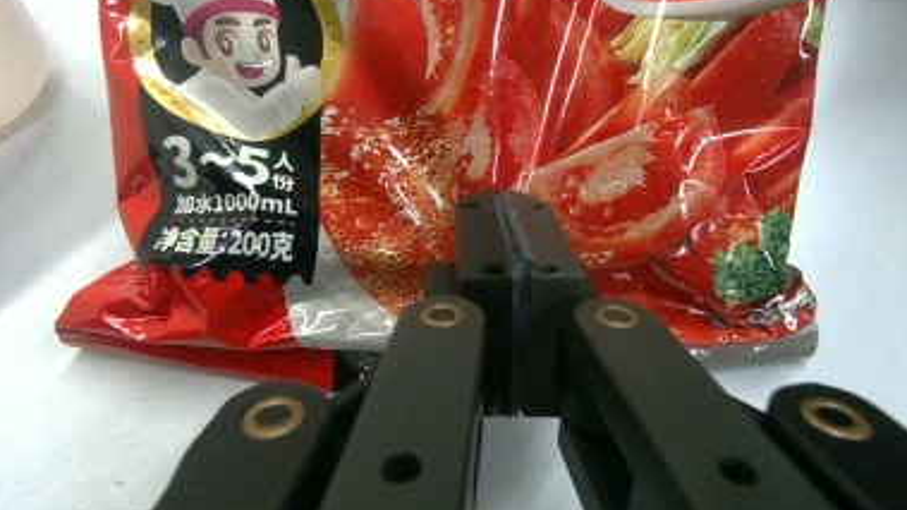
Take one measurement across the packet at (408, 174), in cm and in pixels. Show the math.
Real size ≈ 12.2 cm
Endpoints: (118, 174), (798, 174)
Apparent size = 798 - 118 = 680 px
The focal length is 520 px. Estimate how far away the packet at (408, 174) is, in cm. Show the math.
Depth = focal length · real size / apparent size = 520 · 12.2 / 680 = 9.3 cm
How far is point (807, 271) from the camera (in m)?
0.131
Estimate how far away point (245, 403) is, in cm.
5.7
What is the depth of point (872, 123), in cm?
16.2
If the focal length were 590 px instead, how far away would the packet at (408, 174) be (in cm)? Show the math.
Depth = focal length · real size / apparent size = 590 · 12.2 / 680 = 10.6 cm
